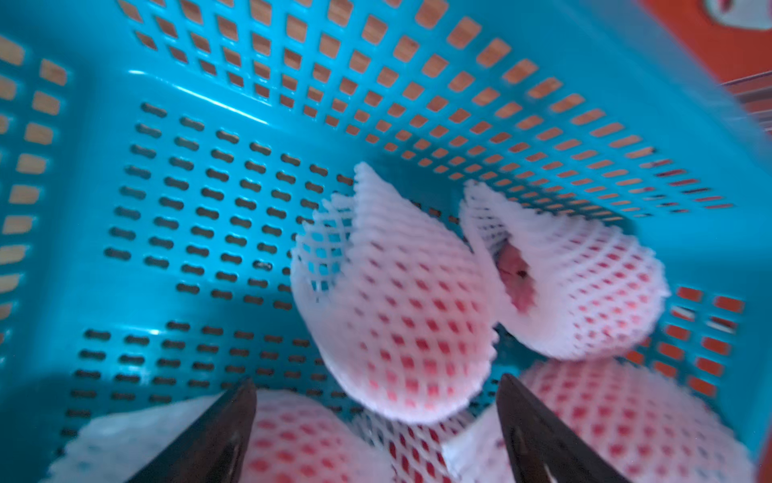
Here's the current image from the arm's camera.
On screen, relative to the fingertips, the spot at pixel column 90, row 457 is lower.
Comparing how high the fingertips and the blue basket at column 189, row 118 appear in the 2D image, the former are lower.
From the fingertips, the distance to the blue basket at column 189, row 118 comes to 138 mm.
